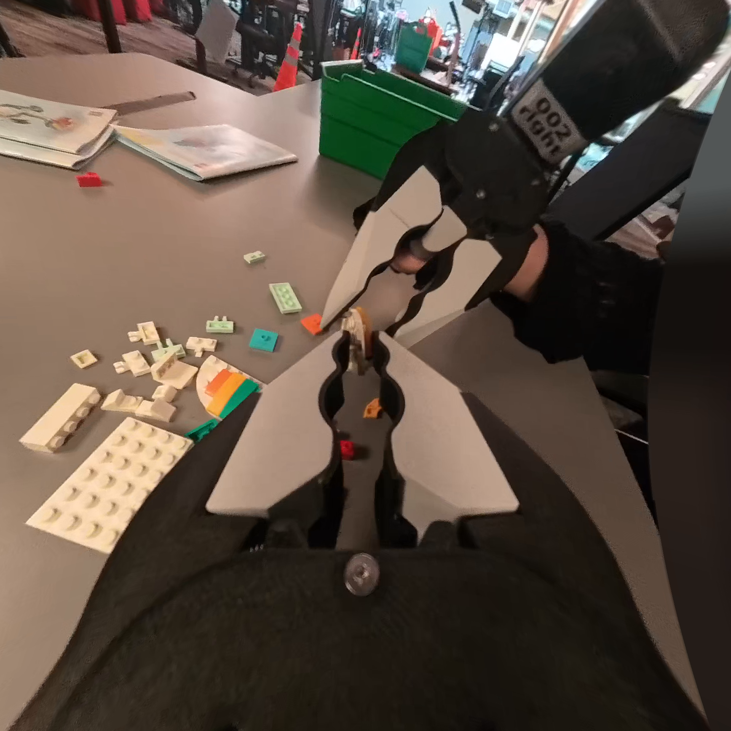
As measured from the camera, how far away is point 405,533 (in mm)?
156

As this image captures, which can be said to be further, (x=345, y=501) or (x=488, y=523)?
(x=345, y=501)

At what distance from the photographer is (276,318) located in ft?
0.756

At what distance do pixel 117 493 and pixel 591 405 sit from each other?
0.328m

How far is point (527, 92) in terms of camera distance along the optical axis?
0.156 m

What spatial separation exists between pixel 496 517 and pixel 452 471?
0.50 inches

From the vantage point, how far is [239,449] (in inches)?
3.01

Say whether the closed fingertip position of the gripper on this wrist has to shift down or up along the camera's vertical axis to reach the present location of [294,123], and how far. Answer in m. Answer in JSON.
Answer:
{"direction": "up", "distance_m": 0.419}

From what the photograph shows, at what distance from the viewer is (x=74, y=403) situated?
0.481 feet

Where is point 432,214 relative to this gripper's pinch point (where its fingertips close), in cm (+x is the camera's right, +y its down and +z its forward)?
(3.6, -6.6, 1.4)

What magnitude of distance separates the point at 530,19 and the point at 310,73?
3.242 metres

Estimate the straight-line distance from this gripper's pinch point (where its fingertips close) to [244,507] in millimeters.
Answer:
102

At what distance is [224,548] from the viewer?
57 millimetres

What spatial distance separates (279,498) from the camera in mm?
65

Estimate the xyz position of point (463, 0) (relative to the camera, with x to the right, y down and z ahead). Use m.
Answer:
(1.107, -4.138, 3.477)

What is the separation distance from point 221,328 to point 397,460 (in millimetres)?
173

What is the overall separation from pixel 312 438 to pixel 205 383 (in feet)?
0.412

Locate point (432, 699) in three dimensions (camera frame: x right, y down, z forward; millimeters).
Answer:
(8, 42, 38)

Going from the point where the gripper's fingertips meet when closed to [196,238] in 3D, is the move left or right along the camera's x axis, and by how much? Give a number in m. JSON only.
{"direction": "left", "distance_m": 0.146}

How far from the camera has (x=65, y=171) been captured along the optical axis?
27.4 cm

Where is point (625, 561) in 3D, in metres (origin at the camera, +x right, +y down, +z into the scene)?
(0.152, 0.115, 0.179)

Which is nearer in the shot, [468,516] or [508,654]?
[508,654]

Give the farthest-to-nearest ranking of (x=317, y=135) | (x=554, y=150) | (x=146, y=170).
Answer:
1. (x=317, y=135)
2. (x=146, y=170)
3. (x=554, y=150)

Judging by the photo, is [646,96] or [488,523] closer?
[488,523]

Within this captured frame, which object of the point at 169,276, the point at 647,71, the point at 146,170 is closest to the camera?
the point at 647,71

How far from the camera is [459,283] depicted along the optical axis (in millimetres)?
170
